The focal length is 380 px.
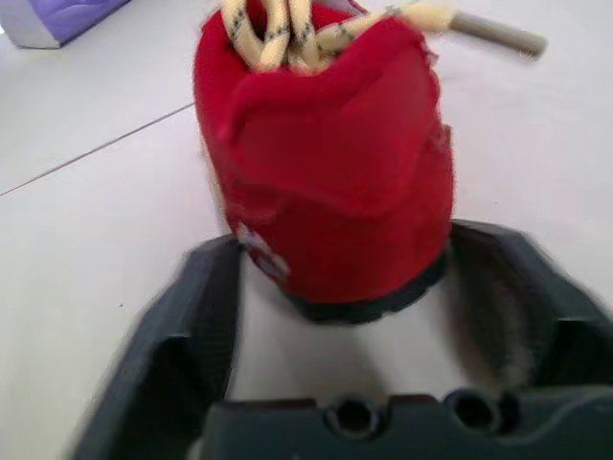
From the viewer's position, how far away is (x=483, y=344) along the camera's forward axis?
0.273ft

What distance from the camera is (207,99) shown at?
7.5 centimetres

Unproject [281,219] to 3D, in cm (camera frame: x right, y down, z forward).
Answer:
(-0.6, -0.2, 7.5)

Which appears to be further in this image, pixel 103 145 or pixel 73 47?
pixel 73 47

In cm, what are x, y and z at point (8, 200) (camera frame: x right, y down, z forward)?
(-14.7, -1.4, 17.9)

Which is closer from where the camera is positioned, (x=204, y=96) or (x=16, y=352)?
(x=204, y=96)

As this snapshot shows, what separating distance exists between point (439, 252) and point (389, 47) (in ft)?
0.160

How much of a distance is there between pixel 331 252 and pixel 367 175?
0.018m

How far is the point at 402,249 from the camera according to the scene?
0.270 feet

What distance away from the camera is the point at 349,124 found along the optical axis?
65 mm

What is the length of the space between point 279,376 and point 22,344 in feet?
0.279

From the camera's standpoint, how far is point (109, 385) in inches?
2.32

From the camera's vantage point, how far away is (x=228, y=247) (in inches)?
3.55

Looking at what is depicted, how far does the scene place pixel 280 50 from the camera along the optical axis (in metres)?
0.078

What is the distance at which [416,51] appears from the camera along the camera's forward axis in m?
0.070

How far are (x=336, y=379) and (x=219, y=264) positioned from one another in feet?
0.130

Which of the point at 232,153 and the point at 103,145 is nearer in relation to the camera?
the point at 232,153

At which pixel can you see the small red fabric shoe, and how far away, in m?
(326, 144), 0.067 m
